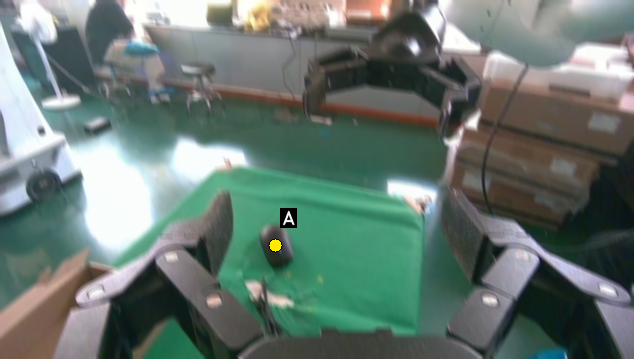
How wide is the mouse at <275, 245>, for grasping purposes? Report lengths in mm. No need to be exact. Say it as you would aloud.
fifty-nine millimetres
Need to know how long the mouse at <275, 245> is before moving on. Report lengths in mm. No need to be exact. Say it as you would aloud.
eighty-four millimetres
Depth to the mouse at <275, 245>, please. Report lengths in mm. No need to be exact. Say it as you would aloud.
six hundred fifty millimetres
